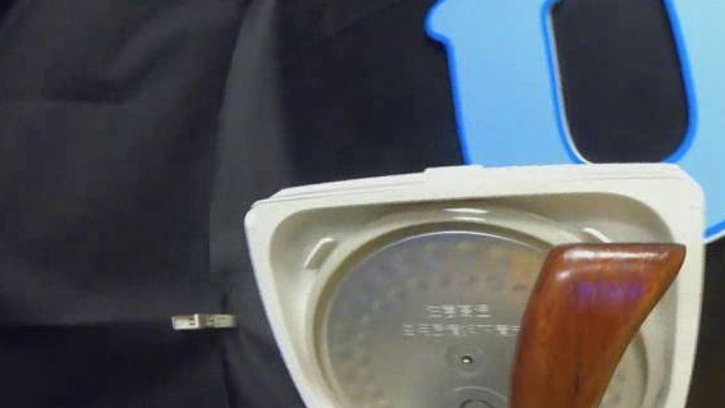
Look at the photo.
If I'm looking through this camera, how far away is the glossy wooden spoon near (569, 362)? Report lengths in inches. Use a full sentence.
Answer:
The glossy wooden spoon near (569, 362) is at a depth of 2.8 inches.
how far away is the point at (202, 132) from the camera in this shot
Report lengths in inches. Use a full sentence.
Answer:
Looking through the camera, the point at (202, 132) is about 27.0 inches away.
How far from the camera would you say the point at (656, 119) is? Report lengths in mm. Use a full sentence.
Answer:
The point at (656, 119) lies at roughly 217 millimeters from the camera.
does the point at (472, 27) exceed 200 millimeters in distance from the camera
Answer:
yes
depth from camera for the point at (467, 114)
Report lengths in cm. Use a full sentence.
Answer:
From the viewpoint of this photo, the point at (467, 114) is 33.9 centimeters away.
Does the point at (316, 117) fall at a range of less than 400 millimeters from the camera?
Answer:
no
